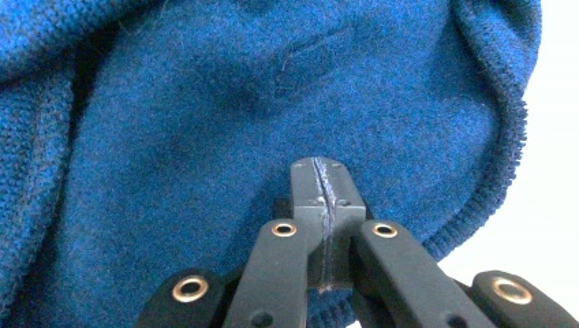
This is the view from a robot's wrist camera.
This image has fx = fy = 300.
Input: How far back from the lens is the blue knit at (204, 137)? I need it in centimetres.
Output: about 13.2 centimetres
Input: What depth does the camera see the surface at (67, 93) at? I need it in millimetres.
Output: about 110 millimetres
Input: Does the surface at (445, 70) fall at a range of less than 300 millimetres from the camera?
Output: yes
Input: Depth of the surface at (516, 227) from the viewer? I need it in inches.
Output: about 5.9 inches
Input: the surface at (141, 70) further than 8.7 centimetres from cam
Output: yes
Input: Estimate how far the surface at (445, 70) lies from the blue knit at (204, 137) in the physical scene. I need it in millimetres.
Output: about 115 millimetres
